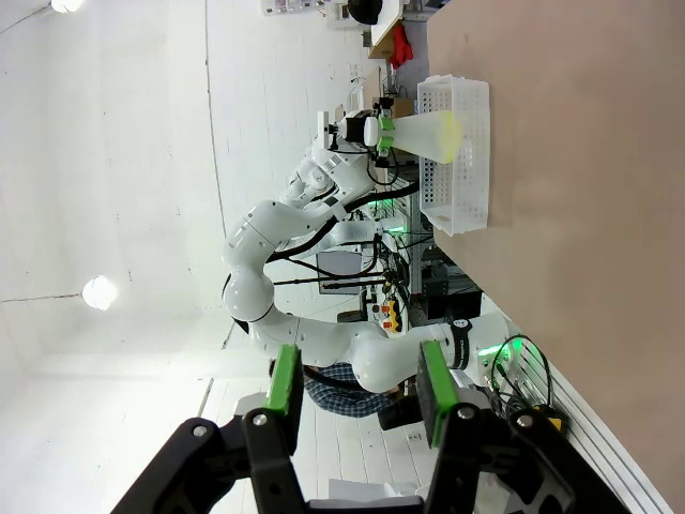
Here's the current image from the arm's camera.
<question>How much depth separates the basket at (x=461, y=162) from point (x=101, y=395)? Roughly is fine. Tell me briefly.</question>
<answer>Close to 2.6 m.</answer>
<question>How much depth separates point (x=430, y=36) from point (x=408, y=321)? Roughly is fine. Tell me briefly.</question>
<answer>Close to 1.2 m.</answer>
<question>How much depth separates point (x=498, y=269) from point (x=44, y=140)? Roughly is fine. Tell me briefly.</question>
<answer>Close to 3.2 m.</answer>
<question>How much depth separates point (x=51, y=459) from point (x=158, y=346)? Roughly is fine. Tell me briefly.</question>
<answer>Close to 1.8 m.</answer>
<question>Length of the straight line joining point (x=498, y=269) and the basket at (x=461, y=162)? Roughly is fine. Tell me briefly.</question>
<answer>roughly 0.2 m</answer>
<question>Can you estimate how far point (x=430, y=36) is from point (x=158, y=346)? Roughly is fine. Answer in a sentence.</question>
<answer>It's about 4.3 m.</answer>
